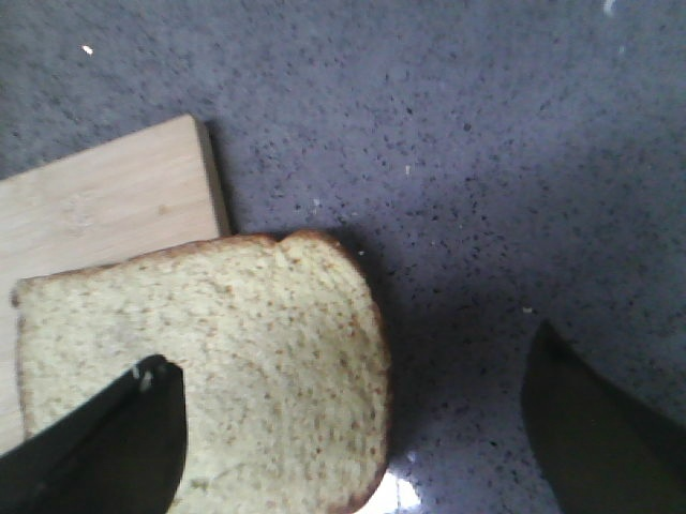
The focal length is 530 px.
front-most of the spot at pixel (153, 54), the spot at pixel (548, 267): The spot at pixel (548, 267)
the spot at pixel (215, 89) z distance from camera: 267 mm
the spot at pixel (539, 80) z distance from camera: 239 mm
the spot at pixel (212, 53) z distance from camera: 273 mm
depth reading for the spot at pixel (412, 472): 210 mm
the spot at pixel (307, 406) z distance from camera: 191 mm
